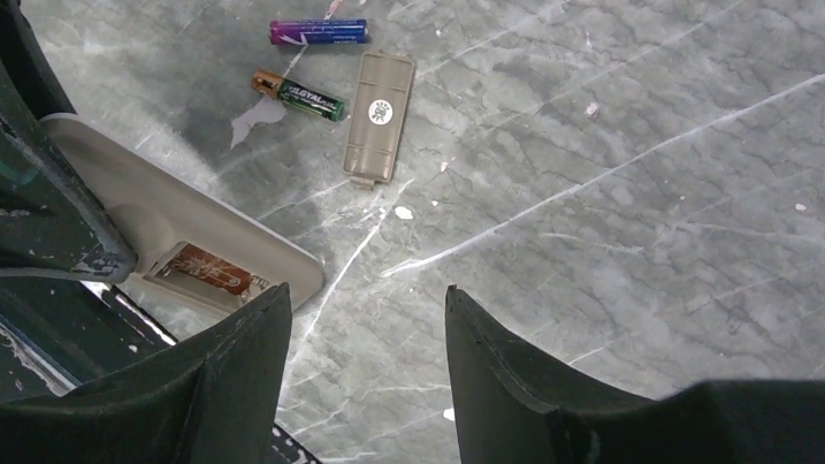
Operator: Does the hand's line of travel pass the slim purple-blue cylindrical battery at (320, 32) at a distance of 1.6 centimetres or less?
Robot: No.
Operator: Along the approach vector, what's the offset from the TCP to the slim purple-blue cylindrical battery at (320, 32)? Report lengths in cm. Roughly is fine. Say it as you would aloud.
Robot: Thirteen centimetres.
